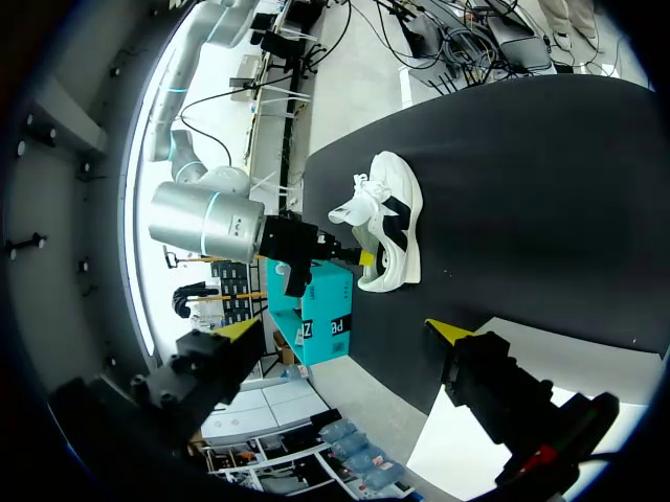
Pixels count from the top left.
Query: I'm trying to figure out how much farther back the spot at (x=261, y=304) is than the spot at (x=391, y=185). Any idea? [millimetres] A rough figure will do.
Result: Something like 2817 mm.
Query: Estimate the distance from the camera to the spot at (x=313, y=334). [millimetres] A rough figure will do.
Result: About 579 mm.
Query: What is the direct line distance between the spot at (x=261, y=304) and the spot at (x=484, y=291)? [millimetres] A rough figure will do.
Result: Somewhere around 3389 mm.
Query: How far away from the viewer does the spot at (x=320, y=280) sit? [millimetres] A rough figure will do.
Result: I'd say 571 mm.
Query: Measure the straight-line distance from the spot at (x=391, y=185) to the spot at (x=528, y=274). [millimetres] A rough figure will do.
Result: I'd say 298 mm.
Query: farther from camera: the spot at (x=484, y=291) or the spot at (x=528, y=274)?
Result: The farther one is the spot at (x=484, y=291).
